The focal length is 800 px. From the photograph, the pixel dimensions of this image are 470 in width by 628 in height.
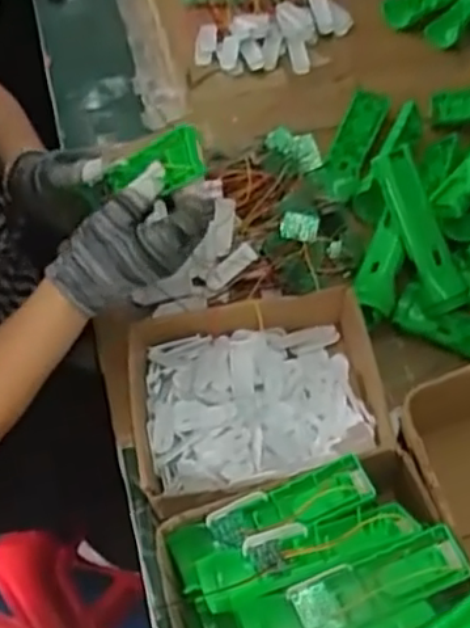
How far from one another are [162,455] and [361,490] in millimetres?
179

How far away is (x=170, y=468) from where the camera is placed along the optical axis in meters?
0.69

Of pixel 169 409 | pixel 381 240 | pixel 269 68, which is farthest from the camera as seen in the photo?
pixel 269 68

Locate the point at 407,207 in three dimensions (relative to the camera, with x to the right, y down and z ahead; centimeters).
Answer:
(17.2, -10.4, 80.9)

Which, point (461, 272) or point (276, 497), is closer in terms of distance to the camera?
point (276, 497)

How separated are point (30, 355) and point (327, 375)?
278mm

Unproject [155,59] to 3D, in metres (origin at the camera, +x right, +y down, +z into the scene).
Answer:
(-0.102, -0.323, 1.072)

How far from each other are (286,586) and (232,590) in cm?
4.0

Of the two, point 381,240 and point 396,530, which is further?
point 381,240

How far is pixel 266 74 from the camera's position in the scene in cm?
103.3

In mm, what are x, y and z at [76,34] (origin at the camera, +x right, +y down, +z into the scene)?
(-224, -392, 1193)

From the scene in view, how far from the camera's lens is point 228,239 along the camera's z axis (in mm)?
835

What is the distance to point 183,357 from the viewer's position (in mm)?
757

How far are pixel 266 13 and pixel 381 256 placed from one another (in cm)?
45.7

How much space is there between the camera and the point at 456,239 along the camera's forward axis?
837 mm

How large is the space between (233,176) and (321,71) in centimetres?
25.3

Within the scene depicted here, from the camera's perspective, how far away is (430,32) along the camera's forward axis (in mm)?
1101

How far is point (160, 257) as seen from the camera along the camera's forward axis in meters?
0.66

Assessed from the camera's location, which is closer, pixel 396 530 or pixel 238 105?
pixel 396 530

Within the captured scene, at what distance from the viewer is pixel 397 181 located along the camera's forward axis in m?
0.81

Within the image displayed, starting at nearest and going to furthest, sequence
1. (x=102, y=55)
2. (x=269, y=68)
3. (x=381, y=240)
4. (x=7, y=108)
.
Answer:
(x=381, y=240) → (x=7, y=108) → (x=269, y=68) → (x=102, y=55)

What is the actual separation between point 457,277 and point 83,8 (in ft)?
2.29

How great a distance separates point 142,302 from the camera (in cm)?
83.6
